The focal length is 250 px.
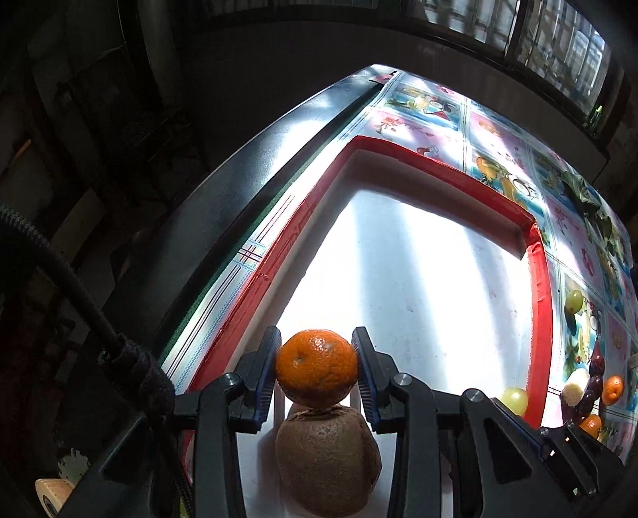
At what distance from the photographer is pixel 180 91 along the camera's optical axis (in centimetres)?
112.2

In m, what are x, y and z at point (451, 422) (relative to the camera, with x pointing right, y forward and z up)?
(0.046, 0.062, -0.052)

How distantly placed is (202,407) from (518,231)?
27.6cm

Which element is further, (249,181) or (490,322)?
(249,181)

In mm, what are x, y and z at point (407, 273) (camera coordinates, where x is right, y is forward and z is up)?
(63, 164, -3)

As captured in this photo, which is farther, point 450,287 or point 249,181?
point 249,181

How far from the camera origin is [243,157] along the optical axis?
0.22 meters

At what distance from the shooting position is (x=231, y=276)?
0.16 metres

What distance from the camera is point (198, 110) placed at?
4.251 ft

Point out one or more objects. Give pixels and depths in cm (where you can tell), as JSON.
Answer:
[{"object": "brown kiwi", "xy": [327, 458], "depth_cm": 7.7}, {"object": "orange mandarin", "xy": [317, 367], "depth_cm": 9.1}, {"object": "green grape", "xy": [514, 399]}, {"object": "red-rimmed white tray", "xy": [538, 303]}]

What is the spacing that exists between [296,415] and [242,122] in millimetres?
1674

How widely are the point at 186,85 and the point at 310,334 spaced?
6.123 feet

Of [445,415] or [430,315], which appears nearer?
[445,415]

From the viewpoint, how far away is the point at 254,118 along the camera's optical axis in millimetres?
1293

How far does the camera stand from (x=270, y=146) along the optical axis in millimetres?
225

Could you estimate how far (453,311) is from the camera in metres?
0.15

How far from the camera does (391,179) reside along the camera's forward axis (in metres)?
0.21

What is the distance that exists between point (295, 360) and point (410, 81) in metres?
0.52
